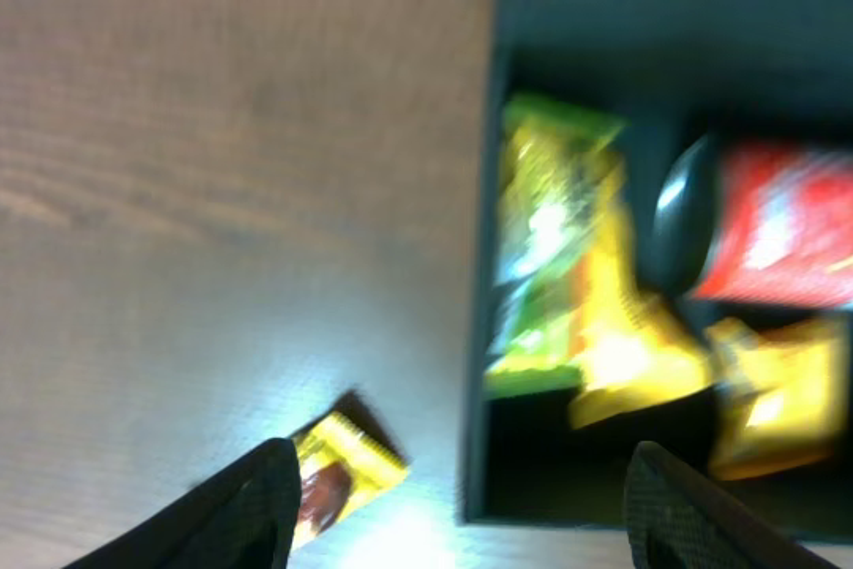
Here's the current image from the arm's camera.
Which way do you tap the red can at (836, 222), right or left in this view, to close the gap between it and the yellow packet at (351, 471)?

left

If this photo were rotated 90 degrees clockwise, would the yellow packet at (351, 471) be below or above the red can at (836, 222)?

above

